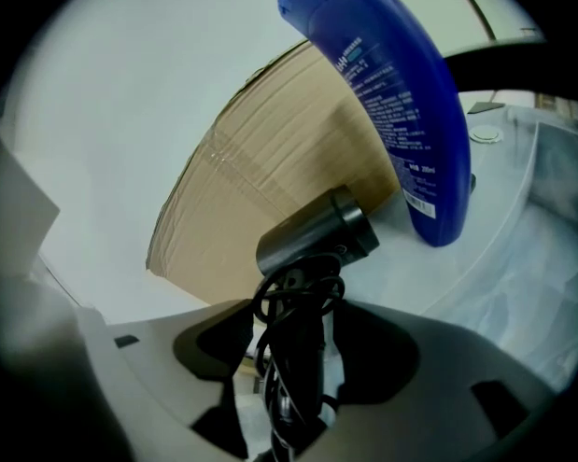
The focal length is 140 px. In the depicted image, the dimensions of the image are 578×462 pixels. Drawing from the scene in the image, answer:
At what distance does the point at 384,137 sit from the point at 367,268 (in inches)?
4.23

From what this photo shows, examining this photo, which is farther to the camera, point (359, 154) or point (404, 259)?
point (359, 154)

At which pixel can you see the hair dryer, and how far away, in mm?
[318,231], 114 mm

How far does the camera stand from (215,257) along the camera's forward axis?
0.205 m

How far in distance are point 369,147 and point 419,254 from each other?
0.121 metres

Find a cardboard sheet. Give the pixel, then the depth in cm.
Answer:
(261, 180), 15.0 cm

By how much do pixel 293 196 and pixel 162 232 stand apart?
216 millimetres

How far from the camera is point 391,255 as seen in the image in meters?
0.108

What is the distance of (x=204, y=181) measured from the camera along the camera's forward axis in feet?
0.487

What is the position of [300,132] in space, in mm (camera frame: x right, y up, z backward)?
(11, 101, -126)

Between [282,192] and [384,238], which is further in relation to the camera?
[282,192]

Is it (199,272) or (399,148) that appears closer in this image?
(399,148)

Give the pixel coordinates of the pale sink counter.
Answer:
(430, 275)

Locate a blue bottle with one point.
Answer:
[392, 97]

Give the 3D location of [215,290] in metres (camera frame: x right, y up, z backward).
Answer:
(-0.149, -0.120, -0.252)

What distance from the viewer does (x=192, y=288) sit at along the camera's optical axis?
0.255 metres

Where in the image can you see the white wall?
(133, 88)

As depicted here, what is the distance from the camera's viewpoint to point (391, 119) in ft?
0.161

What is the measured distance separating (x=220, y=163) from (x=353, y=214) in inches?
5.74

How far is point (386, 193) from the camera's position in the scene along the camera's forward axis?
15.4 centimetres

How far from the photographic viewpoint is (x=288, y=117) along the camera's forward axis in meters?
0.119

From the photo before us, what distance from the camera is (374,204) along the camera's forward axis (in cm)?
16.1
